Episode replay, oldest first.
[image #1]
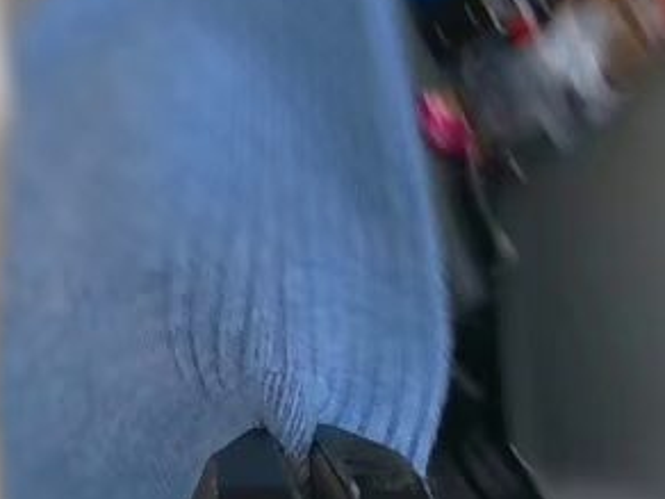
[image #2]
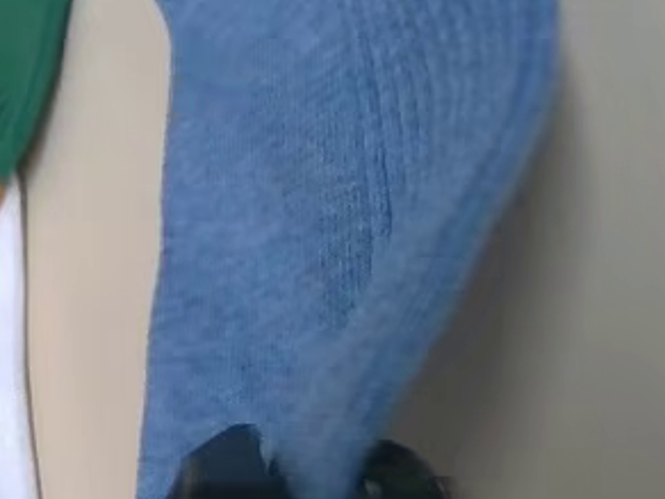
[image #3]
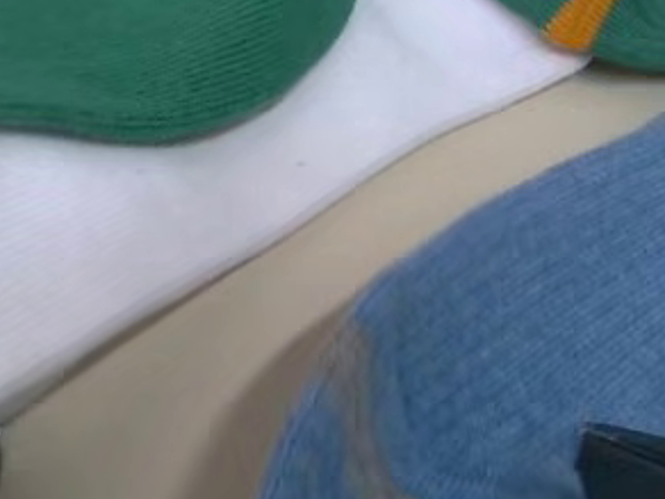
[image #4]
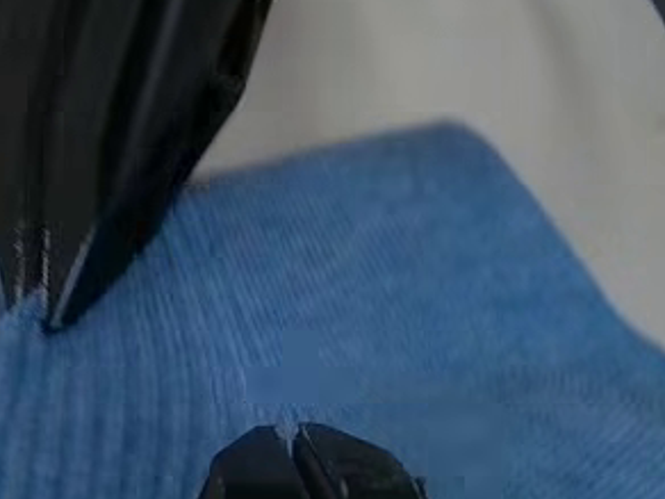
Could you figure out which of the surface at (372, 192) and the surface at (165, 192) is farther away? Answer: The surface at (372, 192) is farther.
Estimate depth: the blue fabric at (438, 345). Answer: 13.1 cm, roughly.
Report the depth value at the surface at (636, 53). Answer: Its depth is about 18.2 cm.
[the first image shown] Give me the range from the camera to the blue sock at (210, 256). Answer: Roughly 11.2 cm.
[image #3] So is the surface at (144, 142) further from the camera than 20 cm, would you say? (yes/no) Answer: No
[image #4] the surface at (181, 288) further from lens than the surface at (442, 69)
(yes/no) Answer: No
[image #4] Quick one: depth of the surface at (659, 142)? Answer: It's 16.8 cm away.
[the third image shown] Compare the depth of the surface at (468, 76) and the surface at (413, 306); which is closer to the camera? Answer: It's the surface at (413, 306).
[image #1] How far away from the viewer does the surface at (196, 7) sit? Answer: 13.5 cm, roughly.
